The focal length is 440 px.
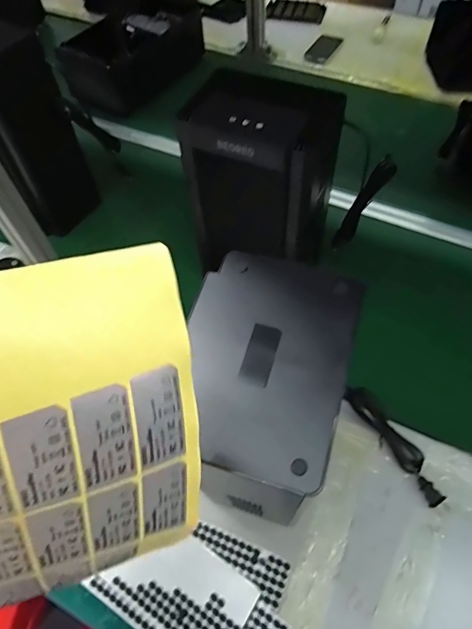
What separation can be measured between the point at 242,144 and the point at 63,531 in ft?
1.536

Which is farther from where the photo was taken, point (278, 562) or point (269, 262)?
point (278, 562)

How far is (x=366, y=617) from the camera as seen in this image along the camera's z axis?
0.559 meters

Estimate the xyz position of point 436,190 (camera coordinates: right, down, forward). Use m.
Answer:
(0.441, -0.272, 0.969)

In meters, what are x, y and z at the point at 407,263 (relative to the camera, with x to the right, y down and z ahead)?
(0.367, -0.110, 0.944)

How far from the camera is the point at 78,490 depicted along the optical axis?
0.200 m

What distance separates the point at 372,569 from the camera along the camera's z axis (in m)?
0.585

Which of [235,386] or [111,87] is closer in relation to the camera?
[235,386]

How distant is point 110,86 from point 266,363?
977 mm

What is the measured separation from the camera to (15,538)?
0.660 feet

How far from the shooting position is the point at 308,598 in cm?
57.1

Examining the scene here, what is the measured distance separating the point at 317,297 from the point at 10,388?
272mm

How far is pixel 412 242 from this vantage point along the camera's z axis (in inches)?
36.55

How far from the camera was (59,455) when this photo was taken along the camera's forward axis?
0.609ft

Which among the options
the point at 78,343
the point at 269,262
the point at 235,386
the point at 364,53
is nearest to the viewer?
the point at 78,343

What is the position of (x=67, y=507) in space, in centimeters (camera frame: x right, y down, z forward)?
(-7.7, 8.9, 20.3)

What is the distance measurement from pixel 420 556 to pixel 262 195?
1.786 feet

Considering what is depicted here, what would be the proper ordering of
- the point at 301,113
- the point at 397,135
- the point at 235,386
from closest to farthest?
the point at 235,386 → the point at 301,113 → the point at 397,135

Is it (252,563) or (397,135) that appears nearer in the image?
(252,563)

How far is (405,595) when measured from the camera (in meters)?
0.570

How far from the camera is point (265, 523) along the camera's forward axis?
61.8 centimetres

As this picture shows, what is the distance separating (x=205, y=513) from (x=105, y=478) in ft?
1.533

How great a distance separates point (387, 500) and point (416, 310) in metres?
0.475
